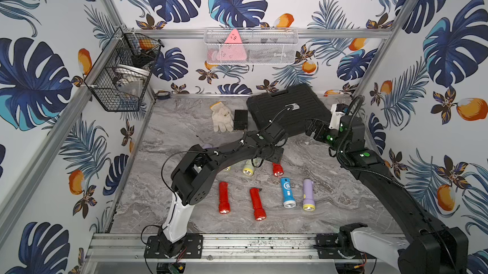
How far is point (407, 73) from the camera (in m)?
0.880
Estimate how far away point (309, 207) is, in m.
0.833
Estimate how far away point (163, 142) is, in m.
1.045
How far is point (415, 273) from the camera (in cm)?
41.8
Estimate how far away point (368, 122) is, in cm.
116.3
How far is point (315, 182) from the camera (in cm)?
91.6
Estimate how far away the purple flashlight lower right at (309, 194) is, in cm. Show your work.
Real size ≈ 13.0 cm
Endpoints: (309, 178), (309, 211)
Size in the image = 211 - 178 = 33 px
Focal length ≈ 210 px
Distance = focal length · real size / size in the image = 210 · 13.0 / 33 = 82.7 cm
